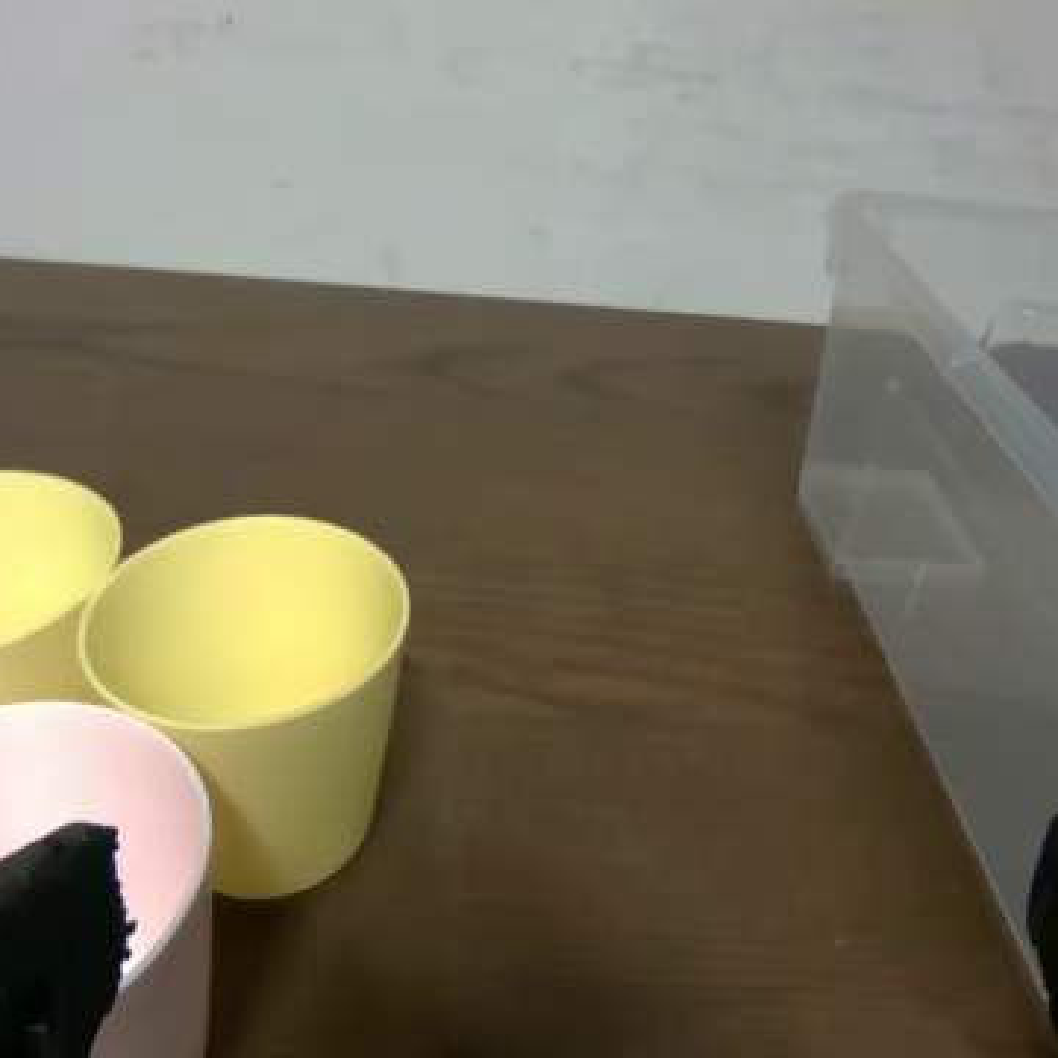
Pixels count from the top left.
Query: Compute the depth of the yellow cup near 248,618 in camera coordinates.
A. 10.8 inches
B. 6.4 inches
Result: A.
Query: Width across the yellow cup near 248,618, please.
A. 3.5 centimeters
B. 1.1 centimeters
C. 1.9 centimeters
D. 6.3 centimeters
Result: D.
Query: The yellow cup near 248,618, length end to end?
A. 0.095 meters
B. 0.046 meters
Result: A.
